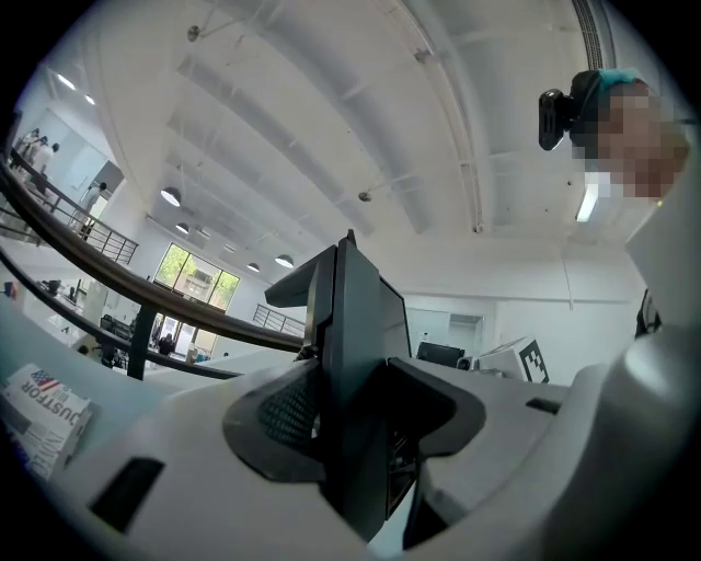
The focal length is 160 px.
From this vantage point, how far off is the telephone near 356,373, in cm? The telephone near 356,373 lies at roughly 8 centimeters from the camera.
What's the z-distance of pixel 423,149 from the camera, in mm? Relative to the camera, pixel 423,149 sits at a depth of 1989 millimeters.
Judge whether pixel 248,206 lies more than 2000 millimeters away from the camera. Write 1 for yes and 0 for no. 1
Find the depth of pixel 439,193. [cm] Pixel 439,193 sits 256 centimeters from the camera.
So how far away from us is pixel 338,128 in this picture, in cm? In this image, the depth of pixel 338,128 is roughly 214 centimeters.
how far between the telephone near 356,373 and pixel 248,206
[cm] The vector from the telephone near 356,373 to pixel 248,206 has a length of 553 centimeters.
